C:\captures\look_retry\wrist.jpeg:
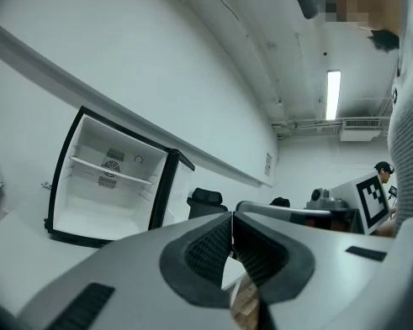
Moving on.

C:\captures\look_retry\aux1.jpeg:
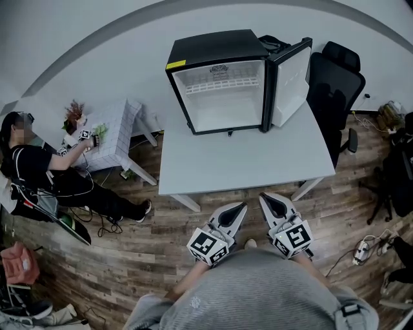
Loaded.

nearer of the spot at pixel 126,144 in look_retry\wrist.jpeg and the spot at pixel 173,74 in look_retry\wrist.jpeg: spot at pixel 126,144 in look_retry\wrist.jpeg
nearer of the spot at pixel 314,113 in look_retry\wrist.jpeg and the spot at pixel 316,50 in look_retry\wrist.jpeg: spot at pixel 316,50 in look_retry\wrist.jpeg
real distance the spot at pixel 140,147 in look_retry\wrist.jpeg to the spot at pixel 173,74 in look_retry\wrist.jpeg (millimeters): 1007
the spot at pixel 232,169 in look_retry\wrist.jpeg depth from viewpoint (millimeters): 2122
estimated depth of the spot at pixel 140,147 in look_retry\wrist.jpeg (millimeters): 585
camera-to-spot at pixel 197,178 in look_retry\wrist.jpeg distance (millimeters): 1635
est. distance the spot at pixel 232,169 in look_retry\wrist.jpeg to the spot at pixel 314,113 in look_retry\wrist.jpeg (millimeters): 2697
